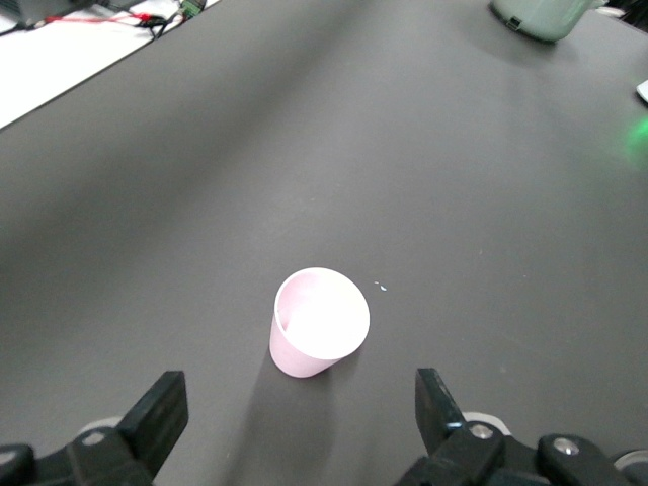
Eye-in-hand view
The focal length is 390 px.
Query: How distant is pixel x=138, y=246 from the cup at x=319, y=336 (meters)? Just the number.
Result: 0.195
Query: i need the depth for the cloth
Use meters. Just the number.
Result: Not found
Query: Estimate the camera's range to pixel x=451, y=276. Use meters. Just the number.
Result: 0.472
Query: Say whether pixel x=33, y=31 is located less than 0.24 meters from the camera that shot this.
Result: Nope
